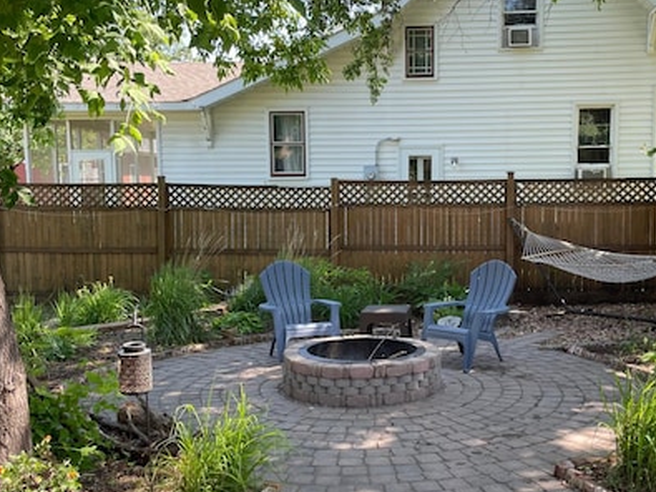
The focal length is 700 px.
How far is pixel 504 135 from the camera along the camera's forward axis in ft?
41.0

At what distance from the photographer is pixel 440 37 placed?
12691 millimetres

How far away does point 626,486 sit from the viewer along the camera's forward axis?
3338mm

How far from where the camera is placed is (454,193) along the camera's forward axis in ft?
31.7

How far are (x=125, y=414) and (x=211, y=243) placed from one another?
20.6 ft

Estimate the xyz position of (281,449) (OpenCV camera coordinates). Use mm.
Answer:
(-273, 1206, 4155)

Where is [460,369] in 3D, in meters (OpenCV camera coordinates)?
(1.18, 1.10, 6.13)

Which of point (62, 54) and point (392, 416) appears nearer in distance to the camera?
point (62, 54)

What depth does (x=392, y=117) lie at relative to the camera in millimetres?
12869

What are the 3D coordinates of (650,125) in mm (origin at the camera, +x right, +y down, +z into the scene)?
(5593, -2092, 11962)

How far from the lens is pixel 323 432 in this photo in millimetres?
4537

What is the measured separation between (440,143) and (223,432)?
10.0 m

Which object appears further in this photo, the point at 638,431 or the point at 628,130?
the point at 628,130

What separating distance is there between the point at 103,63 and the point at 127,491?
2.15 metres

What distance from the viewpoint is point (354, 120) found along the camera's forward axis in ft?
42.6

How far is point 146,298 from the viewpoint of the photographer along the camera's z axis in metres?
9.97

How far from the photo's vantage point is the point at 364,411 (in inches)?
197

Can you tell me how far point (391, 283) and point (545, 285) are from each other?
82.9 inches

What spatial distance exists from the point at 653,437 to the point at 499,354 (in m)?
3.00

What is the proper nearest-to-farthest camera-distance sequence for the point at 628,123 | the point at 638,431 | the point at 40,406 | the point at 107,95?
the point at 638,431 → the point at 40,406 → the point at 628,123 → the point at 107,95

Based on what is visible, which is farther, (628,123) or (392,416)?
(628,123)

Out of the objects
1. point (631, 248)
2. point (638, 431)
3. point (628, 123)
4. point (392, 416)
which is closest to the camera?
point (638, 431)

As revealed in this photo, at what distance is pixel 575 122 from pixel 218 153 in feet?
21.5
